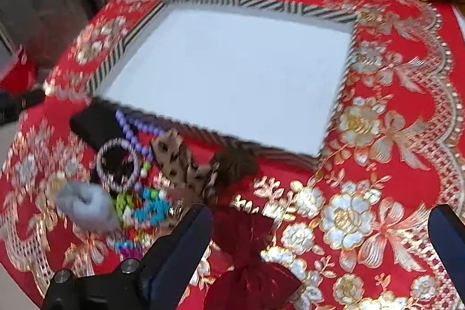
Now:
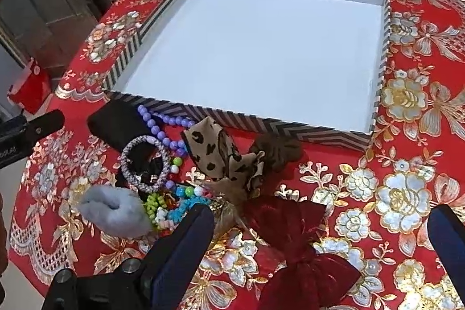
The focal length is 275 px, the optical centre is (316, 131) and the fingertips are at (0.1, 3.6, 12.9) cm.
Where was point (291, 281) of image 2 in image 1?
[238, 284]
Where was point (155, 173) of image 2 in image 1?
[126, 174]
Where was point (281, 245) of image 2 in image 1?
[231, 251]
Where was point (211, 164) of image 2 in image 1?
[173, 171]
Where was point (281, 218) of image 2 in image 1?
[233, 226]
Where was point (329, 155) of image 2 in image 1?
[282, 173]
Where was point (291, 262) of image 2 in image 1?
[239, 267]
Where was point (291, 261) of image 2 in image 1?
[239, 265]
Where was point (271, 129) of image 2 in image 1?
[231, 145]
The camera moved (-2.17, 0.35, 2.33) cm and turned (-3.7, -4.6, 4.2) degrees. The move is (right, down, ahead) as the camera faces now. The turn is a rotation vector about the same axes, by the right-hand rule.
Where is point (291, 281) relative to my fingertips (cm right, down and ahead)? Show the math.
Match in image 1: (238, 284)
Lens distortion: too large to triangulate
Depth ≈ 17.7 cm
Right of the camera ≈ -1.8 cm
Down from the camera ≈ 10.8 cm
Offset = (right, down, depth) - fingertips = (-1.8, 10.8, 17.7) - (0.1, 3.6, 12.9) = (-1.9, 7.2, 4.8) cm
Between the fingers? no
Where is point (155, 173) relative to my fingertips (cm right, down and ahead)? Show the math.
Match in image 1: (126, 174)
Lens distortion: too large to triangulate
Depth ≈ 23.7 cm
Right of the camera ≈ -16.0 cm
Down from the camera ≈ 4.1 cm
Offset = (right, down, depth) - fingertips = (-16.0, 4.1, 23.7) - (0.1, 3.6, 12.9) = (-16.1, 0.5, 10.8) cm
Between the fingers? no
